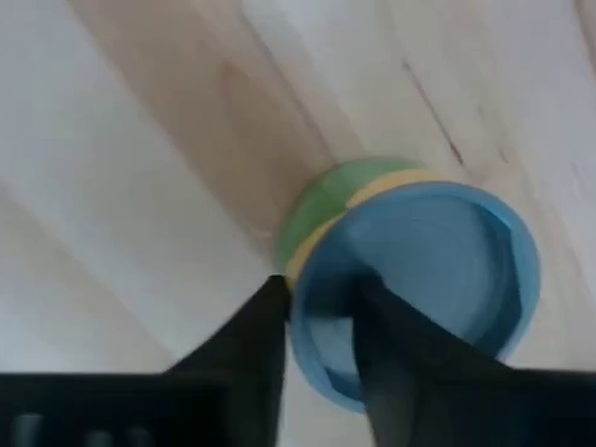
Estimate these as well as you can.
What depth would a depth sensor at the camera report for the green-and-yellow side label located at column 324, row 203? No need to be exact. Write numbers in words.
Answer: four inches
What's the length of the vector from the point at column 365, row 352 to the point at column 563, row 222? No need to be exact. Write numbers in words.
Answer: four inches
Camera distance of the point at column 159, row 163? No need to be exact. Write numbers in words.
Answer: four inches
